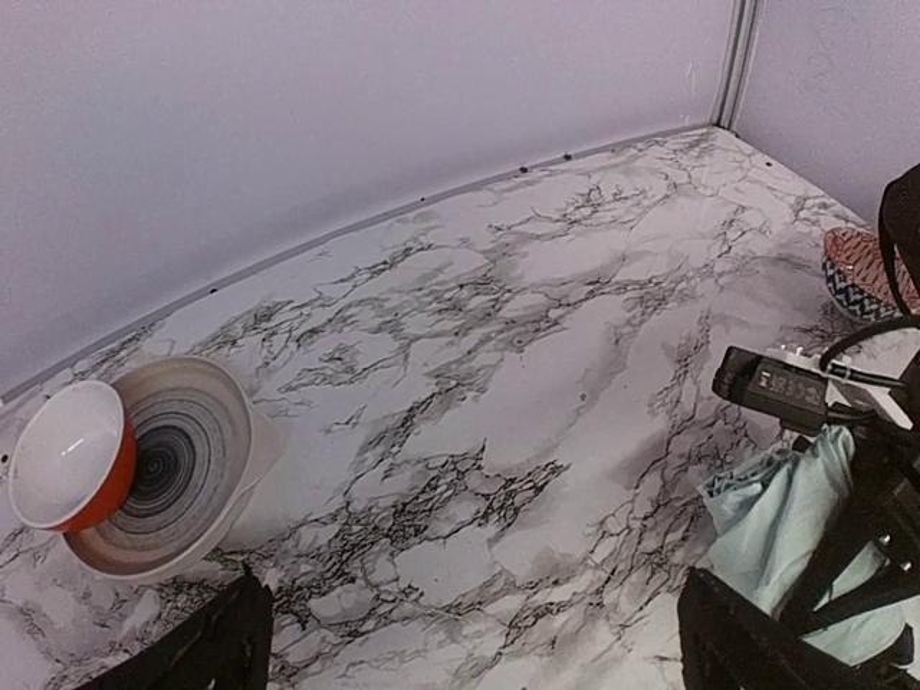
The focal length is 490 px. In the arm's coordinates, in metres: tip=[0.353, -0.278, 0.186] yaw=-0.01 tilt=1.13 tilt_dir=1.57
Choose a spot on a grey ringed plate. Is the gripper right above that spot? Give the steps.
Grey ringed plate: at (187, 453)
Spot straight below the gripper: (483, 662)
Error right in the image ≈ -0.213 m
Error up in the image ≈ 0.127 m
Image right, in the arm's axes = (cos(yaw), sin(yaw)) = (cos(-0.01), sin(-0.01)) = (1.000, -0.010)
Image up, in the arm's axes = (-sin(yaw), cos(yaw)) = (0.010, 1.000)
Move = error right × image right + error up × image up = -0.213 × (1.000, -0.010) + 0.127 × (0.010, 1.000) = (-0.212, 0.129) m
Goal = tip + move = (0.353, -0.278) + (-0.212, 0.129) = (0.141, -0.149) m
Distance to move = √((-0.212)² + 0.129²) = 0.248 m
Lined up (within 0.02 m)? 0.248 ≥ 0.02, so no
